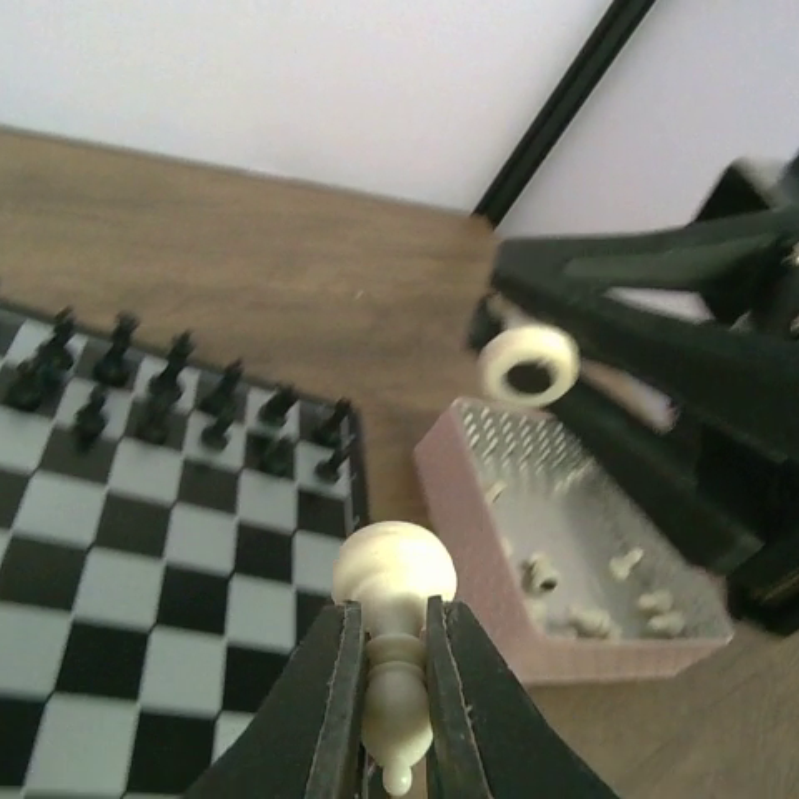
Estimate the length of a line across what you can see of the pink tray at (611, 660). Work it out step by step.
Physical span ≈ 21.2 cm
Edges: (428, 434), (661, 676)
Span in the image = √((661 − 428)² + (676 − 434)²) = 336 px
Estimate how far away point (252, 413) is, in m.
0.382
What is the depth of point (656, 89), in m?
0.722
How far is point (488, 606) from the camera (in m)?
0.358
